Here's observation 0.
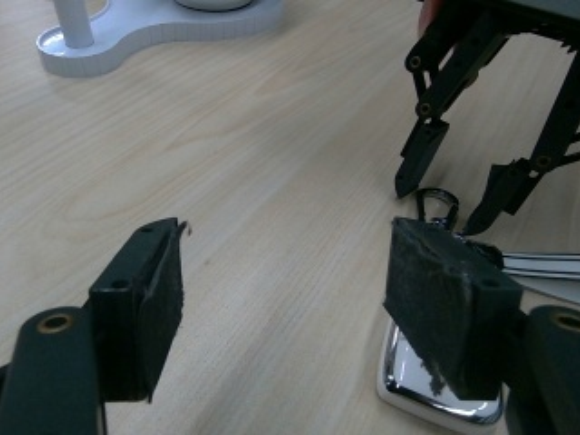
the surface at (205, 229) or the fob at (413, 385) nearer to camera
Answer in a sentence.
Of the surface at (205, 229) and the fob at (413, 385), nearest the camera position is the fob at (413, 385).
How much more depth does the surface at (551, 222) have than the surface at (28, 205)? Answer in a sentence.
Along the optical axis, the surface at (551, 222) is offset behind the surface at (28, 205) by 4.1 centimeters.
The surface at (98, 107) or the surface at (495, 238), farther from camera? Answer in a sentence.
When the surface at (98, 107) and the surface at (495, 238) are compared by camera distance, the farther is the surface at (98, 107).
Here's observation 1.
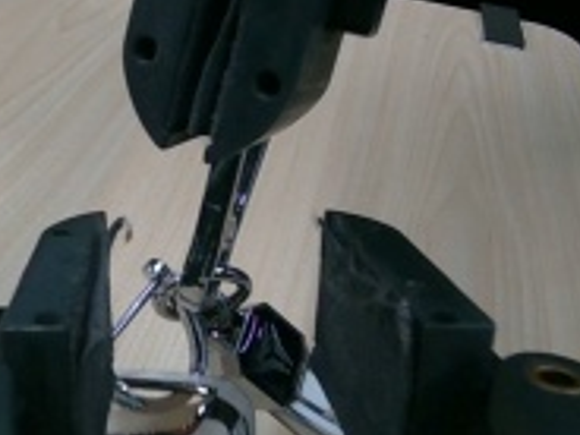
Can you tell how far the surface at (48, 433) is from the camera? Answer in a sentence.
The surface at (48, 433) appears at a camera distance of 6.8 centimeters.
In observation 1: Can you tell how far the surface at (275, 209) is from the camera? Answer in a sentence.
From where the picture was taken, the surface at (275, 209) is about 24.6 centimeters away.
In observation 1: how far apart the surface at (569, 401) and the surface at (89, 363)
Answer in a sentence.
The surface at (89, 363) lies at a distance from the surface at (569, 401) of about 4.8 centimeters.
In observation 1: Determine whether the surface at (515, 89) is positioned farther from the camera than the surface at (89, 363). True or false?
True.
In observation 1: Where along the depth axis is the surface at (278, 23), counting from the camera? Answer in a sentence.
The surface at (278, 23) lies at roughly 8.6 centimeters from the camera.
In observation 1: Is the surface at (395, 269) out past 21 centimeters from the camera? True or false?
False.
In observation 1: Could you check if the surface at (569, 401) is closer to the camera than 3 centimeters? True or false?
False.
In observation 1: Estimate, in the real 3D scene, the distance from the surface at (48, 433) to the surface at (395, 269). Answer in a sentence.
Taking depth into account, the surface at (48, 433) and the surface at (395, 269) are 4.4 centimeters apart.
